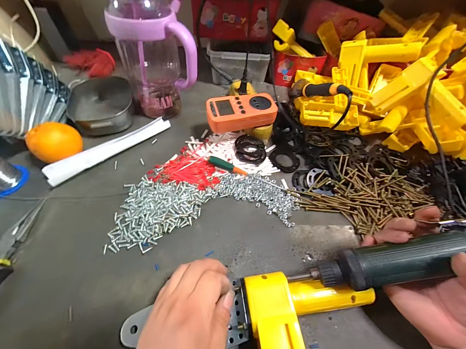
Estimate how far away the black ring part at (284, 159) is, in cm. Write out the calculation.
Edges: (272, 150), (297, 169)
Physical span ≈ 6.1 cm
Span in the image = √((297 - 272)² + (169 - 150)²) = 31 px
Focal length ≈ 200 px
Depth = focal length · physical span / span in the image = 200 · 6.1 / 31 = 39.4 cm
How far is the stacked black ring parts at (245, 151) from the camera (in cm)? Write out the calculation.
Edges: (235, 153), (266, 153)
Physical span ≈ 6.1 cm
Span in the image = 266 - 235 = 31 px
Depth = focal length · physical span / span in the image = 200 · 6.1 / 31 = 39.4 cm
